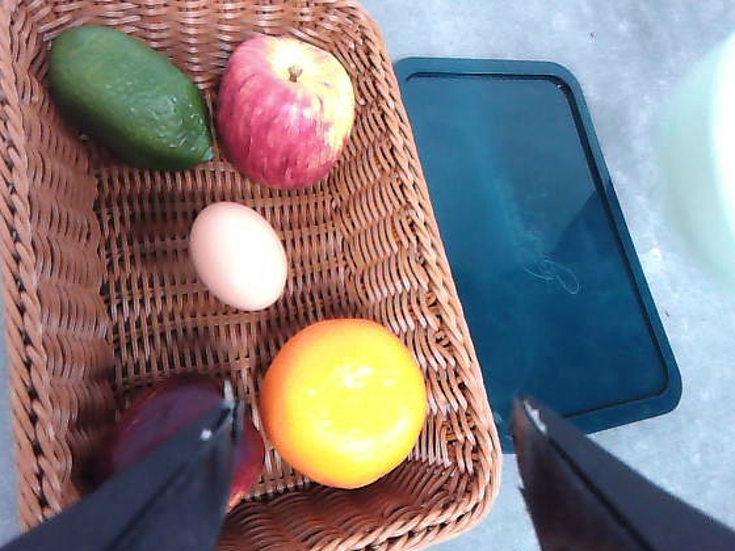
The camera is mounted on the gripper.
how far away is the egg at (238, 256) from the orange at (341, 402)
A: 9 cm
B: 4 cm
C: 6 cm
A
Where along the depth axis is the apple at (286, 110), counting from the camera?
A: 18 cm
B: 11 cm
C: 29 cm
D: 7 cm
C
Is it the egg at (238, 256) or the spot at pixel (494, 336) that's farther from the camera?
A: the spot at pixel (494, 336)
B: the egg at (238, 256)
A
